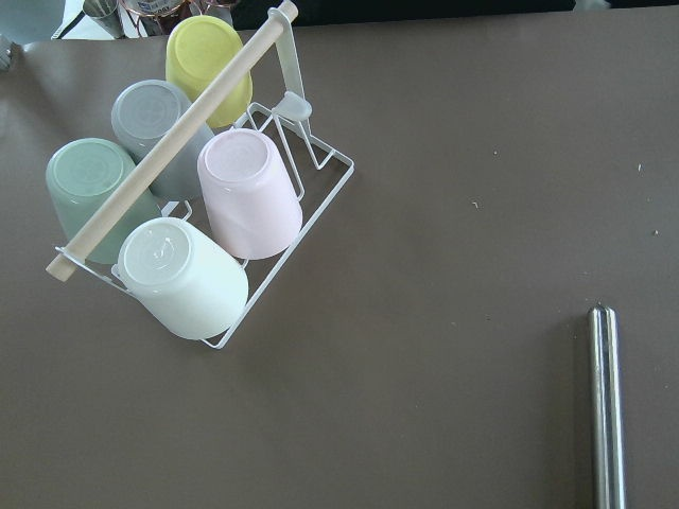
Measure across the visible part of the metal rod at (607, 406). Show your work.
Physical size: about 2.2 cm
Endpoints: (594, 407), (620, 406)
Size in pixels = sqrt((620 - 594)^2 + (407 - 406)^2) = 26 px
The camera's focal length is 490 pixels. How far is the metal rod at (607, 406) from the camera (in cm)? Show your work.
Depth = focal length * physical size / size in pixels = 490 * 2.2 / 26 = 41.5 cm
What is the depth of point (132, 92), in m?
0.352
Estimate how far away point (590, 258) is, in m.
0.478
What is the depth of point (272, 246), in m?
0.382
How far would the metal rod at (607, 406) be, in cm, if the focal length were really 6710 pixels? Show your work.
Depth = focal length * physical size / size in pixels = 6710 * 2.2 / 26 = 567.8 cm
